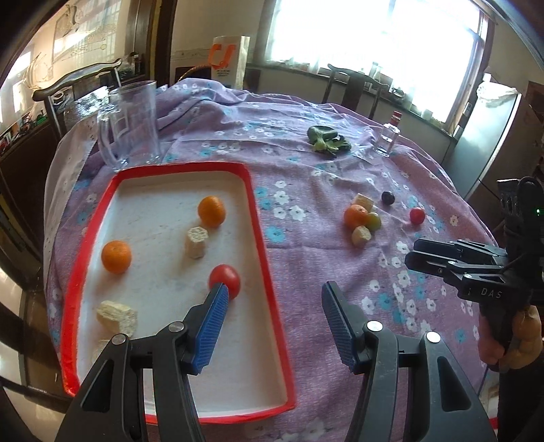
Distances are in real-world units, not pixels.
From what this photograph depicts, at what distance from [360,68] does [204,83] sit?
1.41m

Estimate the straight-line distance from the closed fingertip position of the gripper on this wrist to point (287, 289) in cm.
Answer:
8.4

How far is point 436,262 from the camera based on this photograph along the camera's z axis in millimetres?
149

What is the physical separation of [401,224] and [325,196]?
0.14m

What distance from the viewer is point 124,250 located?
17.4 cm

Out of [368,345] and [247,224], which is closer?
[368,345]

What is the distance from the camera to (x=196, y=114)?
0.41m

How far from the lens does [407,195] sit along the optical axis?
1.294ft

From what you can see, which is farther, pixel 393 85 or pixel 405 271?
pixel 393 85

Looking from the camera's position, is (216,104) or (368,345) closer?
(368,345)

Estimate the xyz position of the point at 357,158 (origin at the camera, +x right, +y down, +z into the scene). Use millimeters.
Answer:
(188, -170, 431)

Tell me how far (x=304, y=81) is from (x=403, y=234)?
153.5cm

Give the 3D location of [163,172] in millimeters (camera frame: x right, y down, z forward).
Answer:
(-165, -89, 268)

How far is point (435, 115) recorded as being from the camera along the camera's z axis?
1192mm

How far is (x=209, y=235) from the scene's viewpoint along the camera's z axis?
0.23 m

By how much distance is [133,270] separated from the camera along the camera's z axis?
185mm

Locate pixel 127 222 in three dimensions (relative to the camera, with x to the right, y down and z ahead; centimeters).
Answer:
(-19.1, -1.3, 22.0)

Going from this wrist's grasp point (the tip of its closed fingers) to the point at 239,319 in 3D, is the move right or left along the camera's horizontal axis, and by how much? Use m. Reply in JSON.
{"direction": "left", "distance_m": 0.033}

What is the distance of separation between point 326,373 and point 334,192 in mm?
269

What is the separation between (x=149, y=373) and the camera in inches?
4.97

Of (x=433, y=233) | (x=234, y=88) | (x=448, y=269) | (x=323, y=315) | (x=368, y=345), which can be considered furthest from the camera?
(x=234, y=88)

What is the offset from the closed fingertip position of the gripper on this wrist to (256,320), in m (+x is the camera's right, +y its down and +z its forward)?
(-0.018, 0.046, 0.051)

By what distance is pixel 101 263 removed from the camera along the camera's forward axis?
0.18 meters

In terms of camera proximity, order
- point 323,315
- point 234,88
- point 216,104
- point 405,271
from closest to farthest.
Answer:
point 323,315 → point 405,271 → point 216,104 → point 234,88

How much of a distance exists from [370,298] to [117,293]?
0.910 feet

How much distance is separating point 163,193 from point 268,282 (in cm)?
19.8

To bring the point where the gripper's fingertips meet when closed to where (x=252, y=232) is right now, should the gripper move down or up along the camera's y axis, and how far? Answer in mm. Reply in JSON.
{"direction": "up", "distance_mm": 36}
